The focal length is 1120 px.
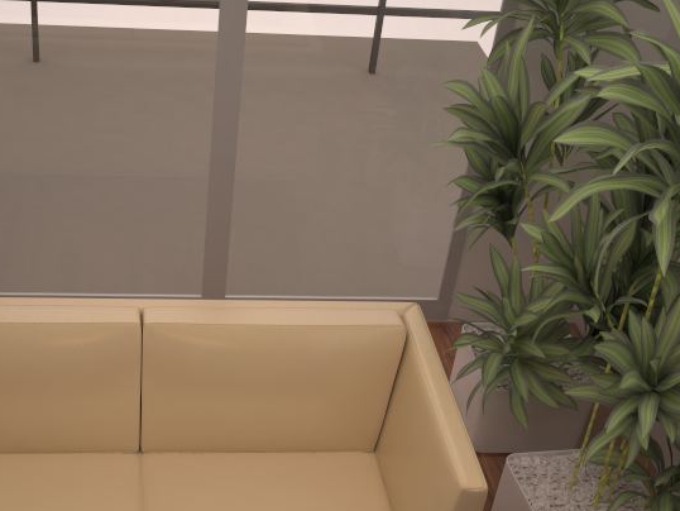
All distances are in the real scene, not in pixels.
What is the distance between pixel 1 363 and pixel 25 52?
52.0 inches

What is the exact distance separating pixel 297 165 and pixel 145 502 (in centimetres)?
166

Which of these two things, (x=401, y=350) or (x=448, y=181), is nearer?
(x=401, y=350)

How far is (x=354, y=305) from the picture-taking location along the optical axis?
11.6 ft

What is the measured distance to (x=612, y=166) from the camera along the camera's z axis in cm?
336

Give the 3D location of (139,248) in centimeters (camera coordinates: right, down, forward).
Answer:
(-81, -3, 449)

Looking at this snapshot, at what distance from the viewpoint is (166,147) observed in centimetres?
428

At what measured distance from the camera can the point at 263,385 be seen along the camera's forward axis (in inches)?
132

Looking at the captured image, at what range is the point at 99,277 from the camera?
4534mm

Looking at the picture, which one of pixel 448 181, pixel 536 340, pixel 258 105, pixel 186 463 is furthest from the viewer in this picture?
pixel 448 181

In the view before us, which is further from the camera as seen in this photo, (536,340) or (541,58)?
(541,58)

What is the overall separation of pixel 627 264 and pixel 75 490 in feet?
5.83

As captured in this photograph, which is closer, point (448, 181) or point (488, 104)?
point (488, 104)

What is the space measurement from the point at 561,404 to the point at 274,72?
1.58 meters

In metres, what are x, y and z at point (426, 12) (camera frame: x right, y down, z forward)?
(0.30, -0.86, 4.17)

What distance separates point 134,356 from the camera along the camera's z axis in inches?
129

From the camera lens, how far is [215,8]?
159 inches

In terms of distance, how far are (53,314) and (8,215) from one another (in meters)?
1.22

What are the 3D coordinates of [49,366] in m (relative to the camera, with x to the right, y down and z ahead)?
(-0.85, 0.32, 3.21)

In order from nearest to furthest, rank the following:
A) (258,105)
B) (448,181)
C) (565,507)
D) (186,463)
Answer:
(186,463)
(565,507)
(258,105)
(448,181)

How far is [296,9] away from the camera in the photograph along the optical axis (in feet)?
13.4

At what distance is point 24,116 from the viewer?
4.12 metres

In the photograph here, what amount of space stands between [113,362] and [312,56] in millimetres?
1502
